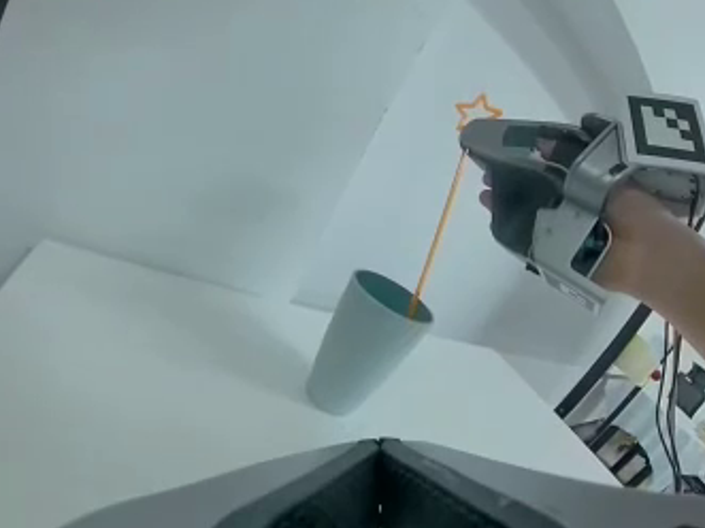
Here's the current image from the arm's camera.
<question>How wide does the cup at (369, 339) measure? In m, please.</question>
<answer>around 0.061 m</answer>
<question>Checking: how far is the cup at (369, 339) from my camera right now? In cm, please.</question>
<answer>around 24.1 cm</answer>
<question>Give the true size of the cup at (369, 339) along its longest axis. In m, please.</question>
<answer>around 0.129 m</answer>
